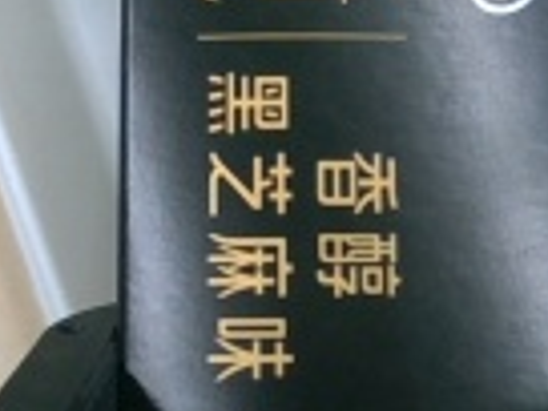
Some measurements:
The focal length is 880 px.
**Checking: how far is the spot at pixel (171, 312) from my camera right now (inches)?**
About 3.5 inches

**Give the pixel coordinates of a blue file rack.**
Not found

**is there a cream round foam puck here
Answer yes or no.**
No

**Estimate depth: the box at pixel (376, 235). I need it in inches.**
About 3.6 inches

